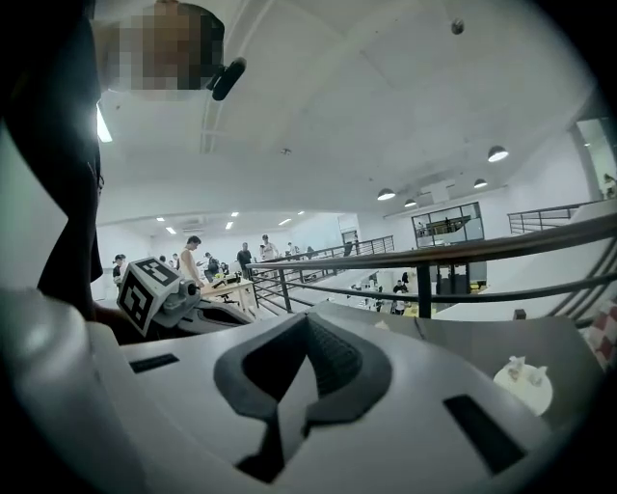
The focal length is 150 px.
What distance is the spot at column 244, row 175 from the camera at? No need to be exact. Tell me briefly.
Depth: 3.0m.

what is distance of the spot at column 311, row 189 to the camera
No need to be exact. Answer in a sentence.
The depth is 4.3m.

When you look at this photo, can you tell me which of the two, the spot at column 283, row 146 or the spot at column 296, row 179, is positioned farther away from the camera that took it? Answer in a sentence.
The farther one is the spot at column 296, row 179.

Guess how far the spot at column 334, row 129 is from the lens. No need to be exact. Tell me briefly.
2.7m, roughly.

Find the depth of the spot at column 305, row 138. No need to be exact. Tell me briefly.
Maybe 2.8m.

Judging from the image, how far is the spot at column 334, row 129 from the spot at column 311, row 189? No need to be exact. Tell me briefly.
Approximately 1.9m.

